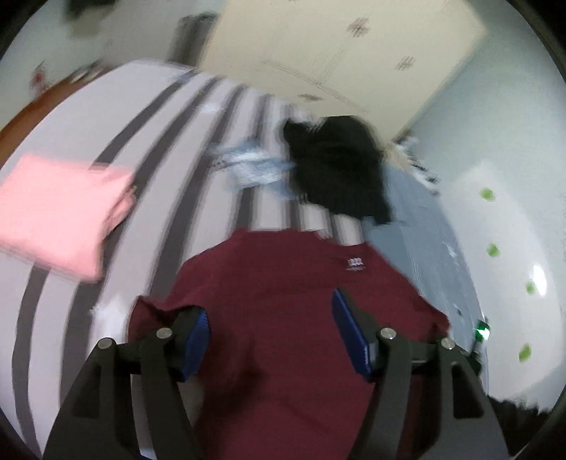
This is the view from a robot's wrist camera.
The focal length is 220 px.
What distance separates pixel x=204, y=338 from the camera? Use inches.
The depth is 3.5 inches.
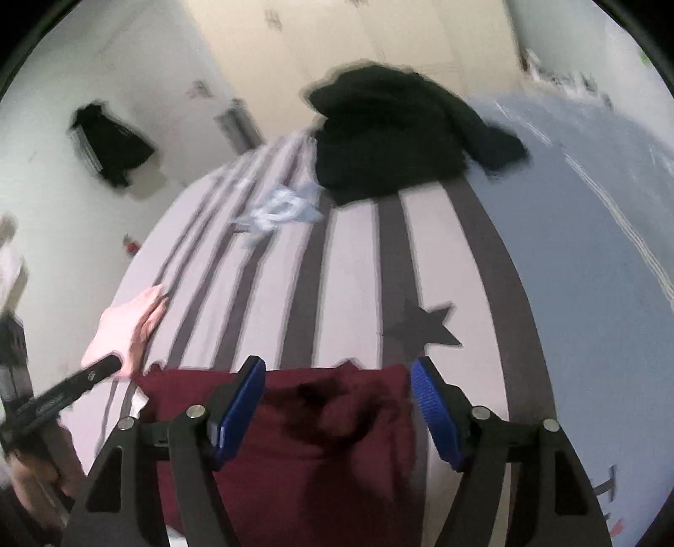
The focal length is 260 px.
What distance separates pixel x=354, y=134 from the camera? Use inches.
The depth is 13.0 inches.
